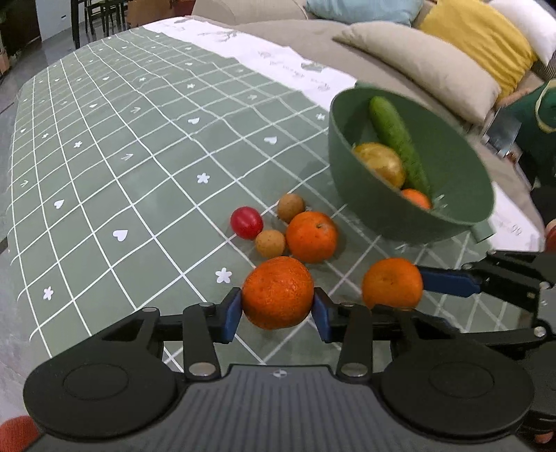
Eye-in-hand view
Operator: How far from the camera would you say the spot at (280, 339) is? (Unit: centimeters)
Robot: It's 18.4cm away.
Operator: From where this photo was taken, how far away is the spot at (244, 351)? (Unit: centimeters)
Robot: I'd say 17.5cm.
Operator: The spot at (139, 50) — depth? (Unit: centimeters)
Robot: Close to 43.5cm.
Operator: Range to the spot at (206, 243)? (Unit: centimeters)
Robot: Roughly 21.7cm from the viewpoint.
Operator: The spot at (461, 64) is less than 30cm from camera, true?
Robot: no
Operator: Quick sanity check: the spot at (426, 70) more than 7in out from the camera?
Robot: yes
